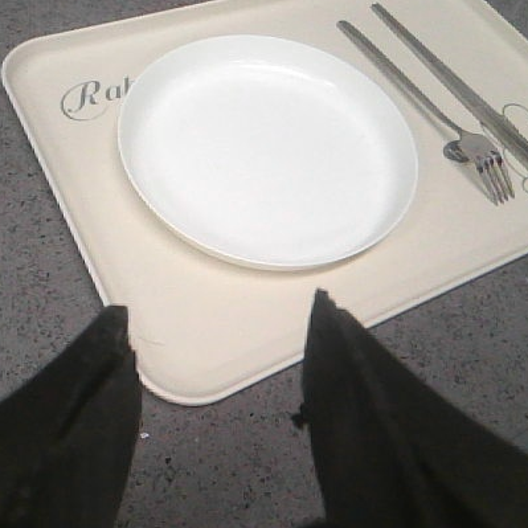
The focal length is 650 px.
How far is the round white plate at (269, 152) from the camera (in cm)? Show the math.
Actual size ~ 18.1 cm
Edge pixels: (124, 105), (410, 200)
Apparent size = sqrt((410 - 124)**2 + (200 - 105)**2) = 301 px
Depth = focal length * actual size / apparent size = 650 * 18.1 / 301 = 39.1 cm
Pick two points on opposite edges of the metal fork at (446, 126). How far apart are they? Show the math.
Actual size ~ 17.9 cm
Edge pixels: (341, 21), (513, 193)
Apparent size = sqrt((513 - 341)**2 + (193 - 21)**2) = 243 px
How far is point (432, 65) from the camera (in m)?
0.477
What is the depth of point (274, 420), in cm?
31.0
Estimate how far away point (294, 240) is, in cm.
36.8
